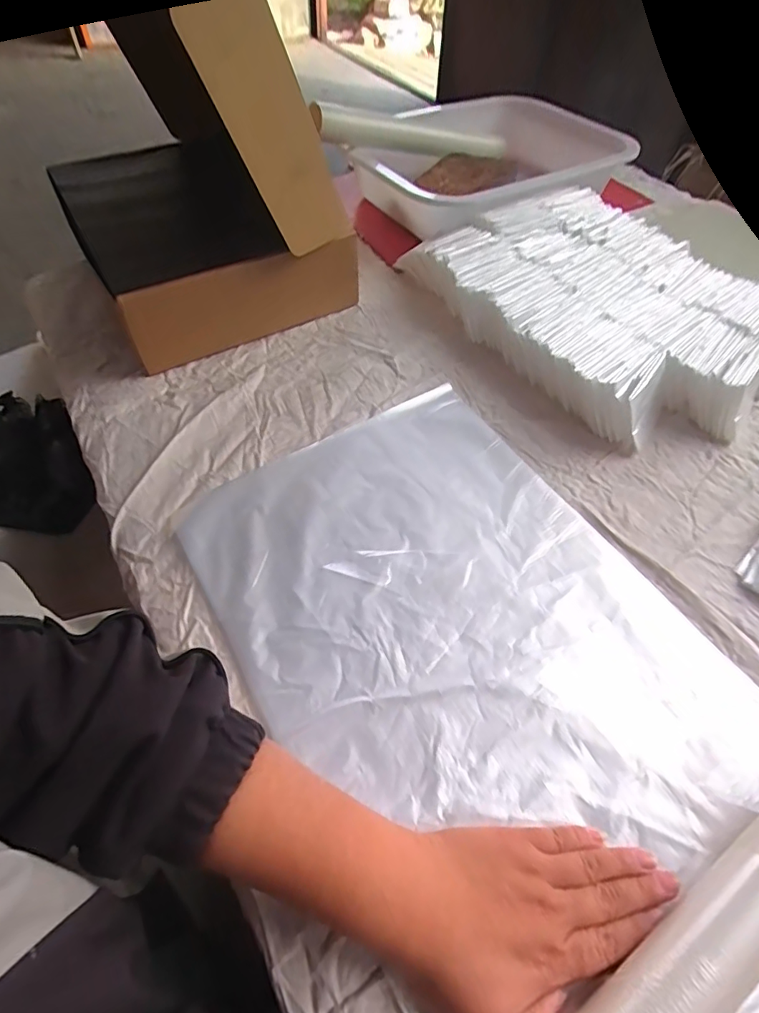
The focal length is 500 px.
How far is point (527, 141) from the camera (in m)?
0.686
